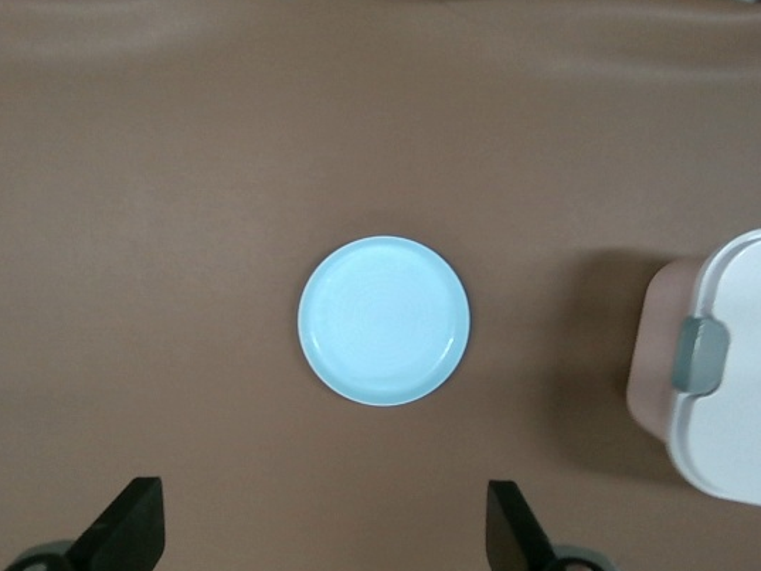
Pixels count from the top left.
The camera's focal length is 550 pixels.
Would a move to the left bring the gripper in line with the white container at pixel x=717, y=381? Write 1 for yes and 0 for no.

0

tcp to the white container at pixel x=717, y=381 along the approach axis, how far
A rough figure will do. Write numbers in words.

thirty centimetres

